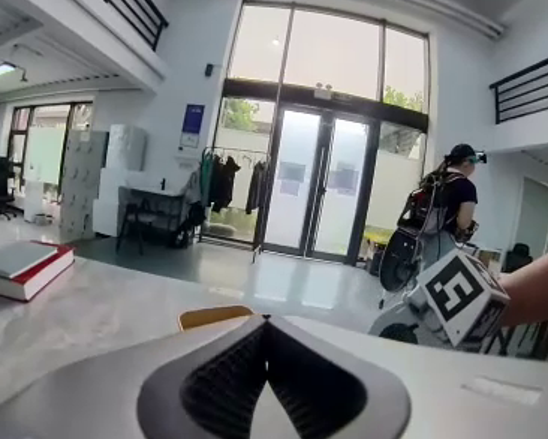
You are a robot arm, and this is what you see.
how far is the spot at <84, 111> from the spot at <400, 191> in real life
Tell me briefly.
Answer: I'd say 20.2 ft.
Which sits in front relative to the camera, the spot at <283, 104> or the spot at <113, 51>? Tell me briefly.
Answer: The spot at <113, 51> sits closer.
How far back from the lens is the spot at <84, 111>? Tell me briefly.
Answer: 11.1 ft from the camera.
